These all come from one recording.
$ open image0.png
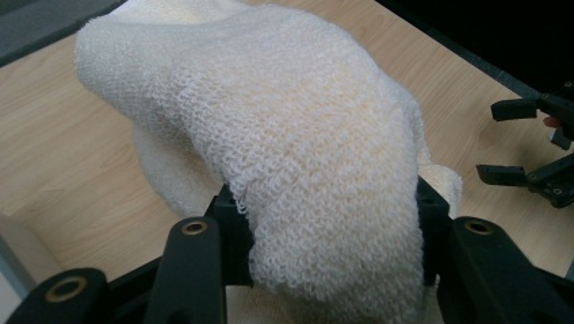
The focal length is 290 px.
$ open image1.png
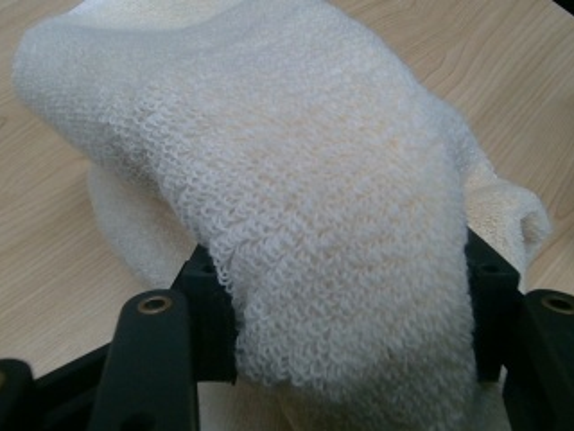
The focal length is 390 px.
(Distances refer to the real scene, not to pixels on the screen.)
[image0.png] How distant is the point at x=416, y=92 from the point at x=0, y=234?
Approximately 43.0 cm
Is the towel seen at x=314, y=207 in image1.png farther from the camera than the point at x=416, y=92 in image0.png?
No
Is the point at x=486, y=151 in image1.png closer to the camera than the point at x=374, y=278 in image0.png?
No
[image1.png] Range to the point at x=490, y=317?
Approximately 7.3 cm
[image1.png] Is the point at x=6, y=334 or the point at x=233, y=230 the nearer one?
The point at x=233, y=230
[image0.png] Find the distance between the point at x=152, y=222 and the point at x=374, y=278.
Approximately 26.5 cm
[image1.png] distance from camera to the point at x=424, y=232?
Approximately 7.3 cm
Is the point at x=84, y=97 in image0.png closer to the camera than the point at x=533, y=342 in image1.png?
No
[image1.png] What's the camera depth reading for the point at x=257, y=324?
Approximately 7.3 cm
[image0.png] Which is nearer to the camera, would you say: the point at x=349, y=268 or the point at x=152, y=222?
The point at x=349, y=268
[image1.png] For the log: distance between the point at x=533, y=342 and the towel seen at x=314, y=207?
Approximately 4.3 cm
